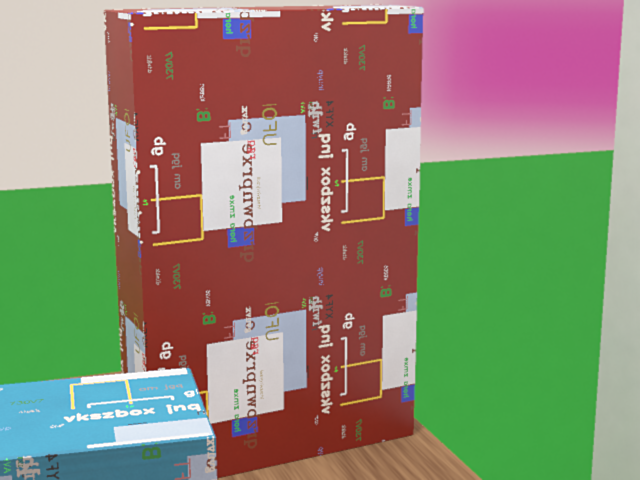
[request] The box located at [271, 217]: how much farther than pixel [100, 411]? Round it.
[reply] 26cm
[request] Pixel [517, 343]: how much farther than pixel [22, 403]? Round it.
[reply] 248cm
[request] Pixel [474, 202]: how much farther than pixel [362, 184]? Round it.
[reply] 393cm
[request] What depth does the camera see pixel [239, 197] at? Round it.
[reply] 62cm
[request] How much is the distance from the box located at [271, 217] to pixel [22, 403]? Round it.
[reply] 28cm
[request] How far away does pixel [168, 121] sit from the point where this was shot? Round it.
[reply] 59cm
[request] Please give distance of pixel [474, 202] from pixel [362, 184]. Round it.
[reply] 398cm
